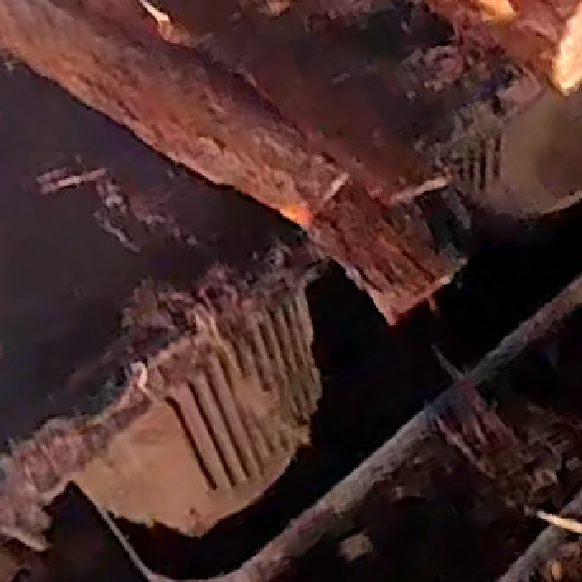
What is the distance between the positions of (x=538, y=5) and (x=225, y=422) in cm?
55.9

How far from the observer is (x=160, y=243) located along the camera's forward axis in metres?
0.716

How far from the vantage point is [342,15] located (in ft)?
2.746

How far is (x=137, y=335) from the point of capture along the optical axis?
67.3 centimetres

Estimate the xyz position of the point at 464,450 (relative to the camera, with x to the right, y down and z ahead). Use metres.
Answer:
(0.251, 0.228, 1.367)

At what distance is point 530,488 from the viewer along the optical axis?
133.3 cm

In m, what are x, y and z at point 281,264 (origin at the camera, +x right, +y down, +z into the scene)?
(-0.007, -0.021, 0.712)

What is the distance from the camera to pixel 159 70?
0.794 m

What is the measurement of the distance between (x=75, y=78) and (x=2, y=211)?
5.57 inches

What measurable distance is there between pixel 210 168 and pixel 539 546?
2.743 ft

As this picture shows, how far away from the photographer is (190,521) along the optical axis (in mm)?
1186

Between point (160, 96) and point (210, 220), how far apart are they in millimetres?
130

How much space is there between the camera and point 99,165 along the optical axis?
0.761 meters

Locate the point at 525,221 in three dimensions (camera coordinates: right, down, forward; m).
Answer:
(0.368, -0.108, 1.440)

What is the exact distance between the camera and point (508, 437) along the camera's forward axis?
4.428 feet

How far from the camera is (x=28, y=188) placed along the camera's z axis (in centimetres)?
76.0

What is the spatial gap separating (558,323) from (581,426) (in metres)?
0.152
